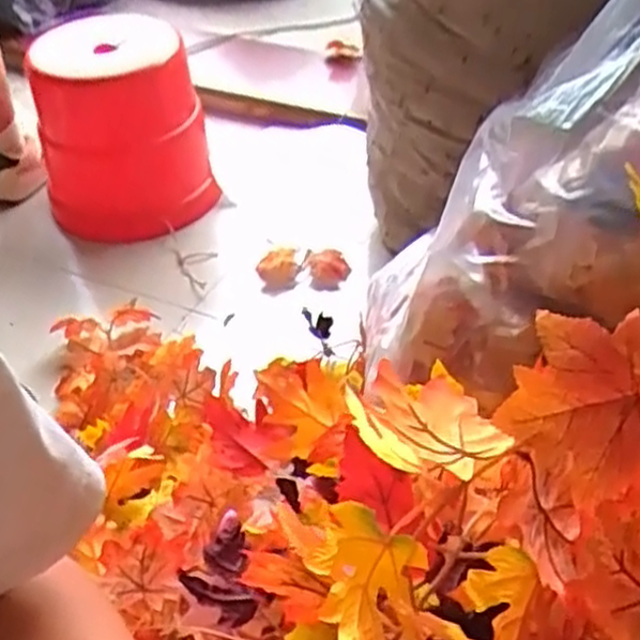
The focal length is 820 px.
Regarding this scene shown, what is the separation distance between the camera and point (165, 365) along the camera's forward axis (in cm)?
117.9

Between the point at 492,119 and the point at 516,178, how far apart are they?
0.088m

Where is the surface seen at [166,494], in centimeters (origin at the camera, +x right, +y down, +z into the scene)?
(-19.2, 21.9, 101.1)

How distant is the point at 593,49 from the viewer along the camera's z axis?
0.742 metres

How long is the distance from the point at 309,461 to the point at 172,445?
0.354 meters

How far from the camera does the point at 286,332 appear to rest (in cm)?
133.3

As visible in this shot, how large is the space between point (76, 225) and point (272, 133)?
557mm

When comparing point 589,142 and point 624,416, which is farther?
point 589,142

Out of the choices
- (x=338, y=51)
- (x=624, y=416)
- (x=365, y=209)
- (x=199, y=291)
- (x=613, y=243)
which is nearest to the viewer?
(x=624, y=416)

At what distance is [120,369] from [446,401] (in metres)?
0.847

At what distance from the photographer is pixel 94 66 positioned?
59.93 inches

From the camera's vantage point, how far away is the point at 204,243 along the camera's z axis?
1540mm

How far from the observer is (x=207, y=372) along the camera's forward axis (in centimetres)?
112.4

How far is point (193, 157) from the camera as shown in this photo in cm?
162.9

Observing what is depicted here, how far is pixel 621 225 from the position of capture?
2.250 ft

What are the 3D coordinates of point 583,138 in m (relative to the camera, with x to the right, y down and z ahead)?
(0.233, -0.159, 0.739)

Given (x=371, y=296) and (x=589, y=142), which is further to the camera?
(x=371, y=296)

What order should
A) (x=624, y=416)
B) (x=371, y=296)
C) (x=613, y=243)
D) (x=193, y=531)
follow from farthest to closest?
(x=371, y=296) > (x=193, y=531) > (x=613, y=243) > (x=624, y=416)

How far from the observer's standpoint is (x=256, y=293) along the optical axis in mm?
1469

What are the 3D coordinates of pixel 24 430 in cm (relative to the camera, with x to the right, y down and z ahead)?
(-12.1, 4.5, 33.3)

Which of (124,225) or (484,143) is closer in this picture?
(484,143)

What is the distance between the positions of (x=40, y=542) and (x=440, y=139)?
3.270 feet

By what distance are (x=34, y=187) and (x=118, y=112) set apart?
12.32 inches
